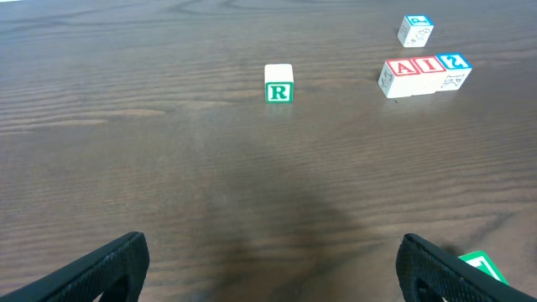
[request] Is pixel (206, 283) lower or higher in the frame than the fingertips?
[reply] In the frame, pixel (206, 283) appears lower than the fingertips.
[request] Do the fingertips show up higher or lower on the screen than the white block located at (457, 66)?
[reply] The fingertips are lower in the photo.
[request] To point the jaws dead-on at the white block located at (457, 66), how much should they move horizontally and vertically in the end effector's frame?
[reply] Move 20.4 cm right and 2.6 cm up.
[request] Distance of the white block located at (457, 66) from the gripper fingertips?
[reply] It measures 31.1 cm.
